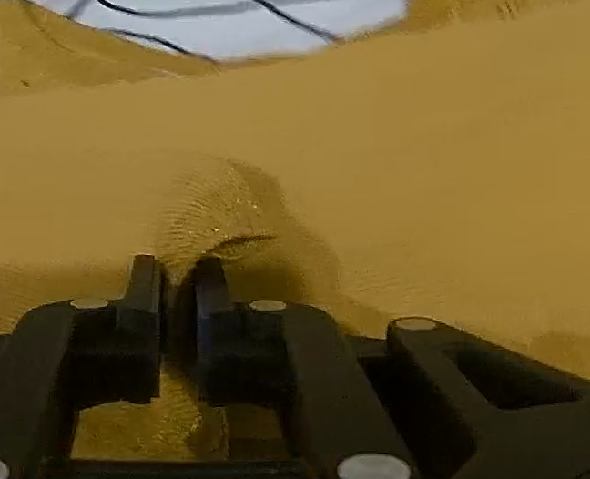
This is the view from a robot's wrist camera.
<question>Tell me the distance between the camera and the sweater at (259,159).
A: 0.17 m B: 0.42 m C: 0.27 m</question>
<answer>A</answer>
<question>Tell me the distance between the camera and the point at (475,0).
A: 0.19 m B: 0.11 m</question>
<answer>A</answer>
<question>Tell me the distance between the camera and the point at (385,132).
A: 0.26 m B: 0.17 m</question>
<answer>B</answer>
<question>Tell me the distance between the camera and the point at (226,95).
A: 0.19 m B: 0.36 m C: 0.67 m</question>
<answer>A</answer>
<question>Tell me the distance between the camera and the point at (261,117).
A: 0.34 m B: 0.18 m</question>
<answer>B</answer>
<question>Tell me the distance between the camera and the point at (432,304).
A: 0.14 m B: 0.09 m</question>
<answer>A</answer>
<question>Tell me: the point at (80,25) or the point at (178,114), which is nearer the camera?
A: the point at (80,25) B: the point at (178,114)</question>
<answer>B</answer>
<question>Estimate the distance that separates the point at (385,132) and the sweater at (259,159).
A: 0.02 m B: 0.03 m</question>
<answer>B</answer>
